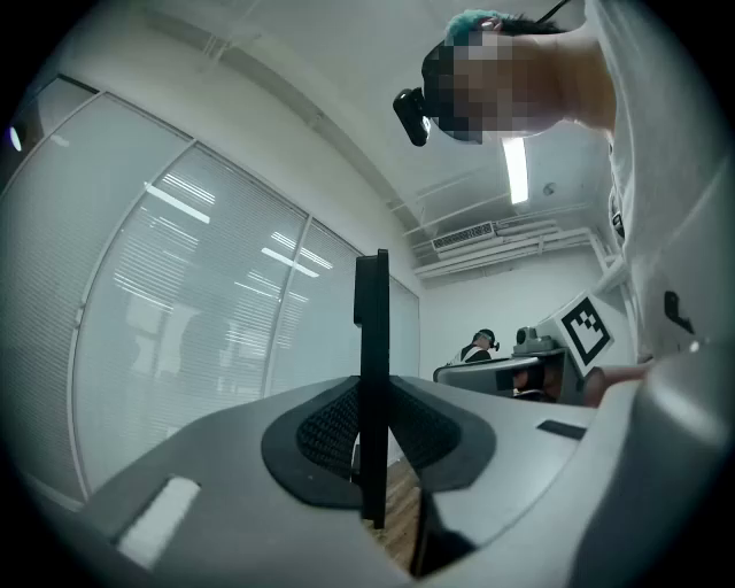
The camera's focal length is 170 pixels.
Q: camera to the handset at x=371, y=322 distance pls
Report lengths in centimetres.
A: 11.3 centimetres, roughly.
Q: camera to point x=430, y=416 distance pls
Report lengths in centimetres.
A: 6.9 centimetres, roughly.
Q: camera to point x=525, y=322 distance pls
Report lengths in centimetres.
A: 194.3 centimetres, roughly.
